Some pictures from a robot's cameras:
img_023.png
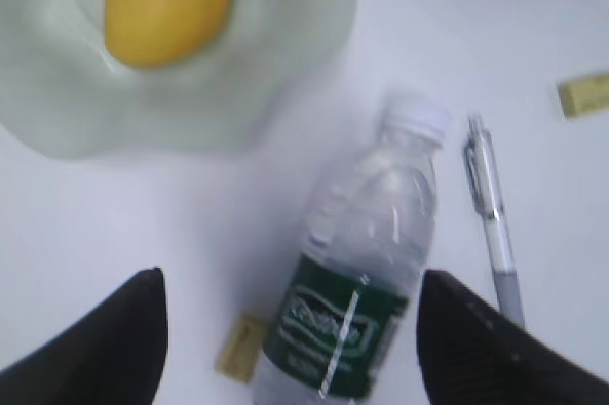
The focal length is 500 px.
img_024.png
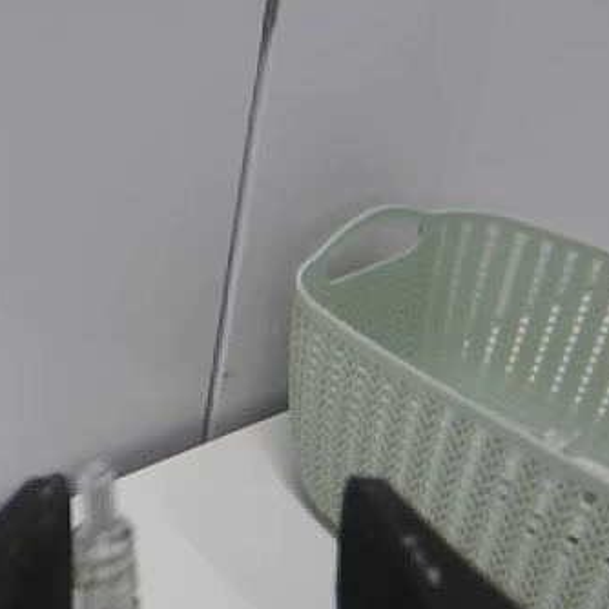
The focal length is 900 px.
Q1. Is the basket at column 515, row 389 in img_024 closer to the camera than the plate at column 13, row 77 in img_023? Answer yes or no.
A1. No

